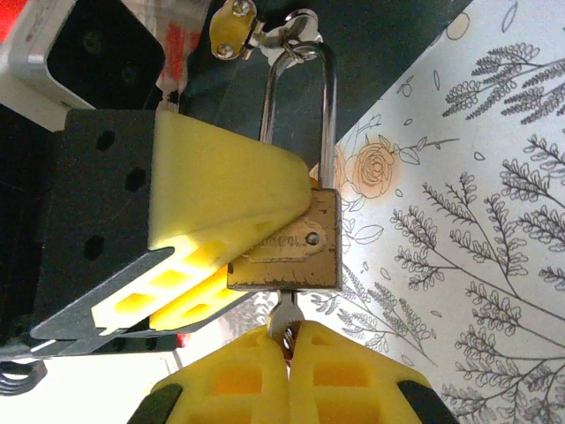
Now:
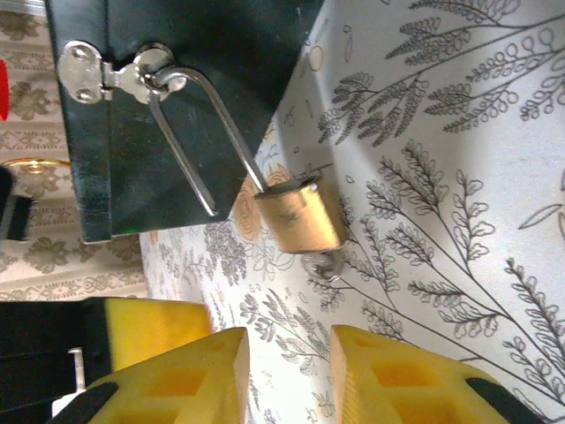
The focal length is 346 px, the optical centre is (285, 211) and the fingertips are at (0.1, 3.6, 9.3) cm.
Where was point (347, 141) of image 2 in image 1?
[484, 116]
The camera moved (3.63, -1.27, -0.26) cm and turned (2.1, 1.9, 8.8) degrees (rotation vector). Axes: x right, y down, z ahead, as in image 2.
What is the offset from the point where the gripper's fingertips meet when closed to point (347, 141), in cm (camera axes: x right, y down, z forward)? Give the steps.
Same point in image 1: (484, 116)
Lens distortion: small
With the camera's turn undone = (484, 116) rotated by (-2.1, -1.9, -8.8) degrees = (452, 103)
Parallax in x = 452 − 347 = 105 px
Pixels from centre = 452 − 285 = 167 px
Depth = (focal length × move right − pixels from centre × move ahead) ÷ parallax = (346 × 3.63 − 167 × (-0.26)) ÷ 105 = (1255.98 − (-43.42)) ÷ 105 = 1299.4 ÷ 105 = 12.4 cm
Right of the camera = (x − centre x) × depth ÷ focal length = (347 − 285) × 12.4 ÷ 346 = 2.2 cm
Down from the camera = (y − centre y) × depth ÷ focal length = (141 − 211) × 12.4 ÷ 346 = -2.5 cm
From the fingertips = (right, down, depth) − fingertips = (2.2, -2.5, 12.4) − (0.1, 3.6, 9.3) = (2.1, -6.1, 3.1) cm
Would closing now pinch that exact spot? no
